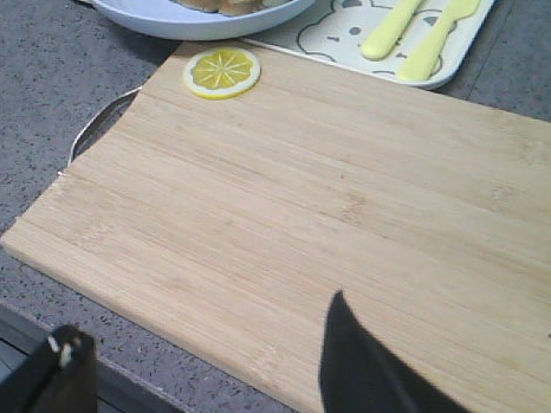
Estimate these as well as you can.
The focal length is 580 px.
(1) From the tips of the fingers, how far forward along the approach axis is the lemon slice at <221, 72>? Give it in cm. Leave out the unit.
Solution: 34.7
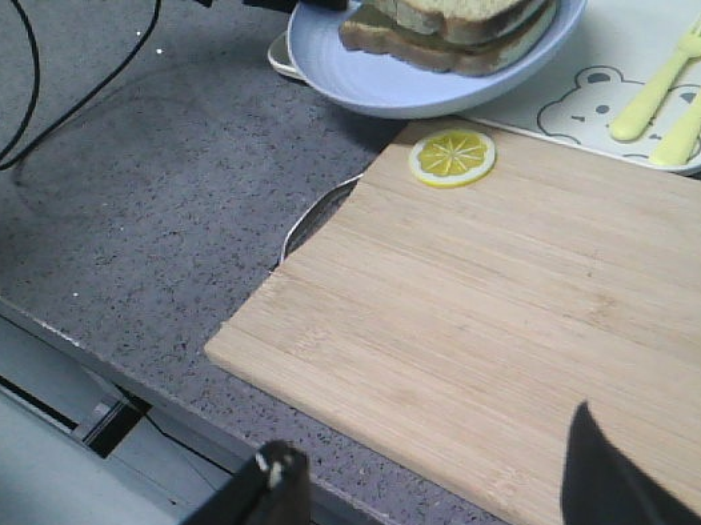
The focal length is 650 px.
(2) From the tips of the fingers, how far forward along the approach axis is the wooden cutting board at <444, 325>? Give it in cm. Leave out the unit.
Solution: 23.2
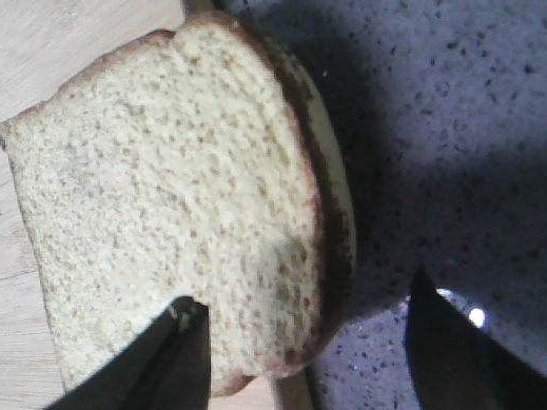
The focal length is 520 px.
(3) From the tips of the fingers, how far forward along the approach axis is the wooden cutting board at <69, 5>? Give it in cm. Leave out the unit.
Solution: 12.3
